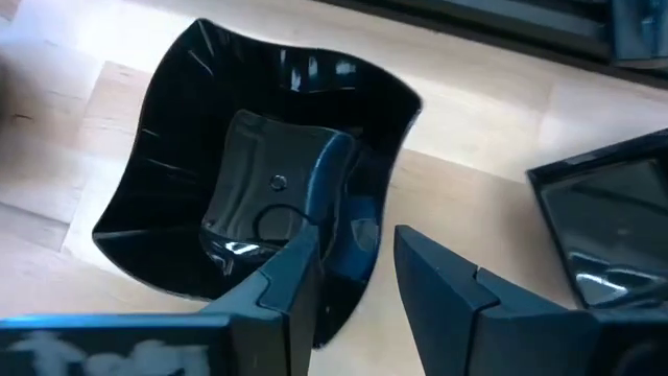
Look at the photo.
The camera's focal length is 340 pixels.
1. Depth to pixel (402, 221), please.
133 millimetres
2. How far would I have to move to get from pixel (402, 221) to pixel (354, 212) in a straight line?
19 millimetres
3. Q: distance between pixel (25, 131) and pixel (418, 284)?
183 millimetres
